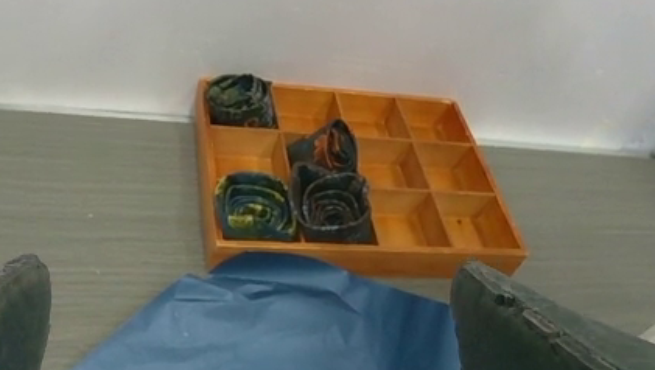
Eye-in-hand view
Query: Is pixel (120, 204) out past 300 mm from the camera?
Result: yep
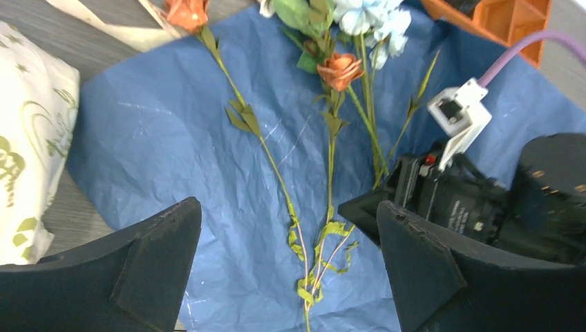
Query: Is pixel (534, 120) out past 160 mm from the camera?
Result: yep
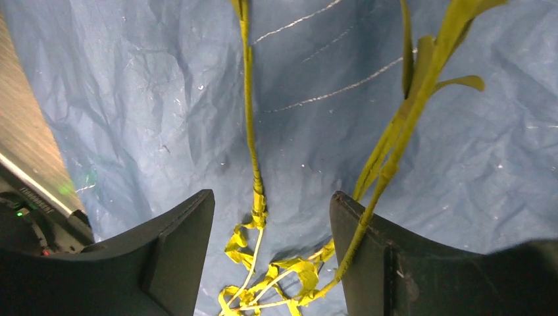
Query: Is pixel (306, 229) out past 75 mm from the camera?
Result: yep
